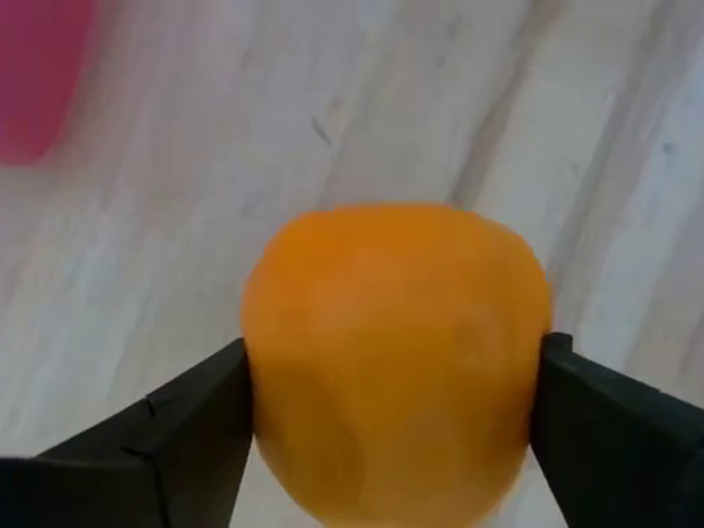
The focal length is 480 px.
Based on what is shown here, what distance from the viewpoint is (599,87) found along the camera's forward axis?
0.186 metres

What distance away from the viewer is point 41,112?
6.55 inches

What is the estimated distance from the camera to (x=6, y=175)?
0.561ft

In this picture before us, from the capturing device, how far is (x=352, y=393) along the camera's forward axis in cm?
8.7

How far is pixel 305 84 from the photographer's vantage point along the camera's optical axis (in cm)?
17.8

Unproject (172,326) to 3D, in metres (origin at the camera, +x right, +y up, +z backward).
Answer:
(-0.068, -0.024, -0.178)

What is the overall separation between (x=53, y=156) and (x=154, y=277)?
5.8 cm

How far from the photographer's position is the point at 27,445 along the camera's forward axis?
175mm

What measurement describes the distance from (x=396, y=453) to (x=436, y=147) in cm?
12.6

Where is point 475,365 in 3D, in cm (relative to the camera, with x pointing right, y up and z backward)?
(2.3, -1.9, -8.7)

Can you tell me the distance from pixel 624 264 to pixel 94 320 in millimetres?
206

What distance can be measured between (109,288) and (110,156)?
4.9cm

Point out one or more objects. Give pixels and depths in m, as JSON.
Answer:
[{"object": "orange", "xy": [398, 352], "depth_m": 0.086}]

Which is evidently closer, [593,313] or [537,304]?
[537,304]

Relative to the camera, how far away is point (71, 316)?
0.573 ft

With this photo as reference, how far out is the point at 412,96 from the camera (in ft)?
0.595

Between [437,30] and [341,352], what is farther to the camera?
[437,30]
